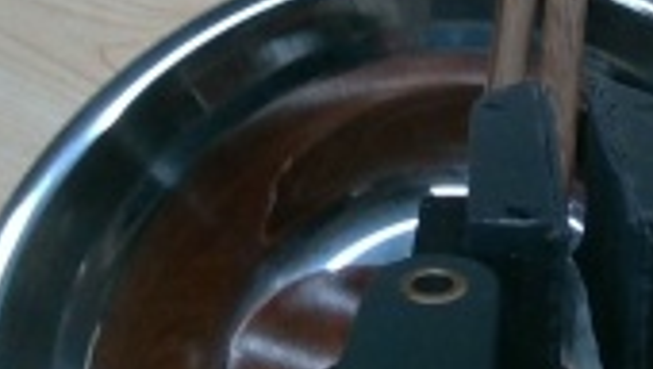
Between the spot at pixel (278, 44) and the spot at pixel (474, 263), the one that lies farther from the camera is the spot at pixel (278, 44).
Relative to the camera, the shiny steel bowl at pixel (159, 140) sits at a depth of 15.4 centimetres.
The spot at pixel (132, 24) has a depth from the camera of 23.2 centimetres.
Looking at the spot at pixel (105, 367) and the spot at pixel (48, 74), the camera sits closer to the spot at pixel (105, 367).
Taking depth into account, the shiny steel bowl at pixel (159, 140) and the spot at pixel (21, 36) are 10.6 centimetres apart.
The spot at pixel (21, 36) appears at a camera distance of 24.0 centimetres.
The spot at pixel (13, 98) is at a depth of 22.9 centimetres.
